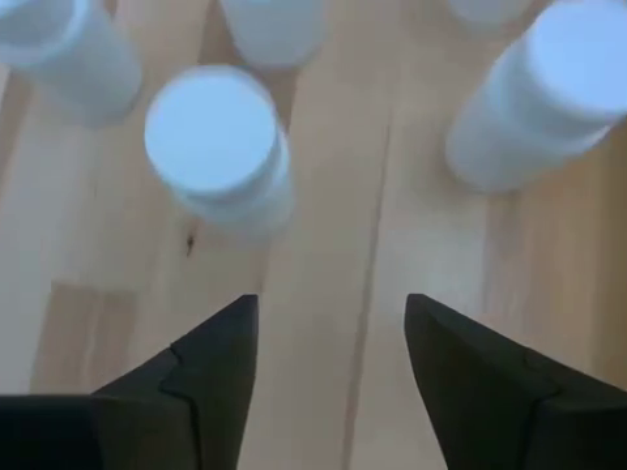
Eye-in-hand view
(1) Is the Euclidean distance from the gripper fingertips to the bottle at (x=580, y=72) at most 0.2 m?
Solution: yes
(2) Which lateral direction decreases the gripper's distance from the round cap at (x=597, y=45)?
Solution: right
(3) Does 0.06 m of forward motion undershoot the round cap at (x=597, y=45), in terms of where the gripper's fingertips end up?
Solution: no
